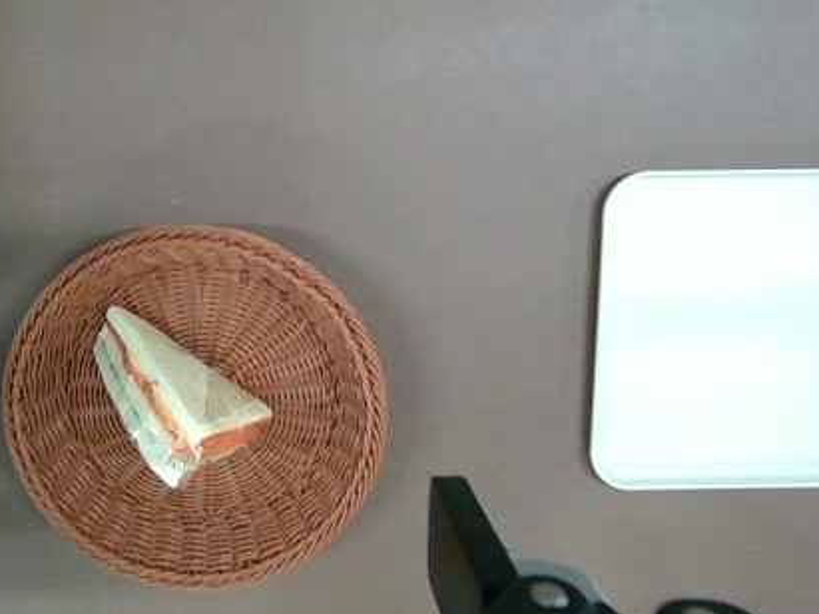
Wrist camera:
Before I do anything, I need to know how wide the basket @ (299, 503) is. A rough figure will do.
approximately 29 cm
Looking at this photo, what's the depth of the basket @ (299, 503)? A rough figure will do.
approximately 63 cm
